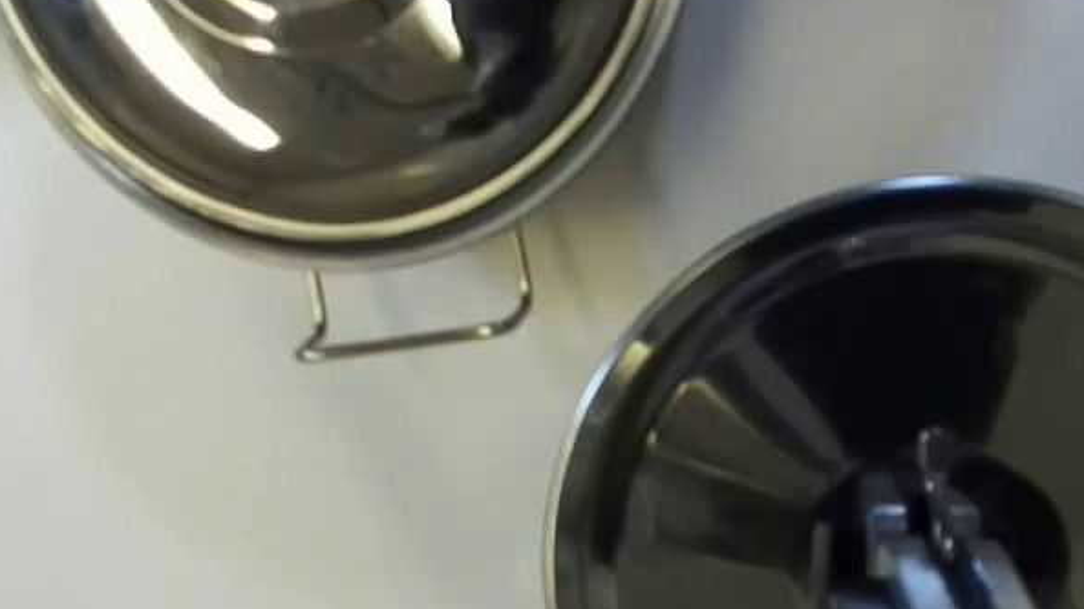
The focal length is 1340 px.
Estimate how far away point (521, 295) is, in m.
0.221
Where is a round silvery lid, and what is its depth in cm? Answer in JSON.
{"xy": [337, 17], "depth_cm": 18.1}
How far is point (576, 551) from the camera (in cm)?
18.3
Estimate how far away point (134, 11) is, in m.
0.181
